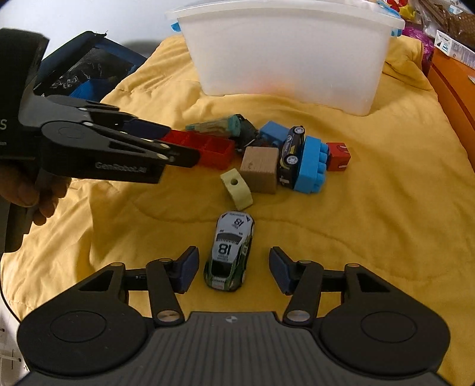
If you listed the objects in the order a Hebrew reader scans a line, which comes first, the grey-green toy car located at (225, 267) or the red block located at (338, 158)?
the red block
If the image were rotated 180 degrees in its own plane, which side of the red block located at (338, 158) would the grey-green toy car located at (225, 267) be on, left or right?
right
